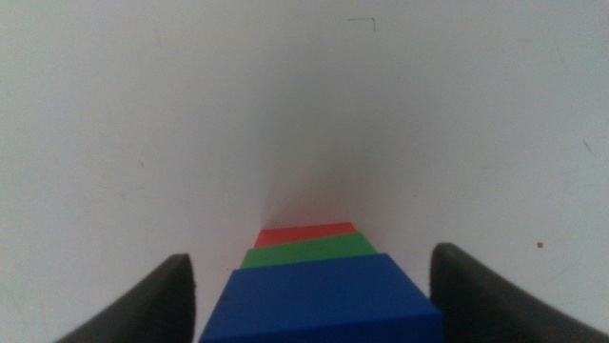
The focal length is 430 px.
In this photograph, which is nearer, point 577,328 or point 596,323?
point 577,328

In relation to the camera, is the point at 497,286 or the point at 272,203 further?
the point at 272,203

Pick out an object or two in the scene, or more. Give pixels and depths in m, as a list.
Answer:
- blue cube (318, 303): 0.115 m

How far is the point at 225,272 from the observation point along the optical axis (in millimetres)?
219

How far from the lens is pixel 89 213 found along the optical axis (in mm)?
214

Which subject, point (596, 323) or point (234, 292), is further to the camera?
point (596, 323)

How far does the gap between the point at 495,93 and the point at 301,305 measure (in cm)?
17.5

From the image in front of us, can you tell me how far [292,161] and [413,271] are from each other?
0.291 ft

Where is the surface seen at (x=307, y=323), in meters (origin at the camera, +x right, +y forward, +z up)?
(0.001, 0.101, -0.035)

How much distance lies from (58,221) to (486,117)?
227mm

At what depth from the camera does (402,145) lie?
9.03 inches

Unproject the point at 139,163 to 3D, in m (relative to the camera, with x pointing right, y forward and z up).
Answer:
(-0.082, 0.214, 0.004)

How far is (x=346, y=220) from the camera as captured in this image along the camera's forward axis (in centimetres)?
23.0

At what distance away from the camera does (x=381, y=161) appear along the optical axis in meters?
0.229

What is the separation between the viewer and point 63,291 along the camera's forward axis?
0.218 meters

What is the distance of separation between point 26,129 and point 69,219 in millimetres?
49

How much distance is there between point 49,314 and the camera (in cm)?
21.9

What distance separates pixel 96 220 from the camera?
215 millimetres
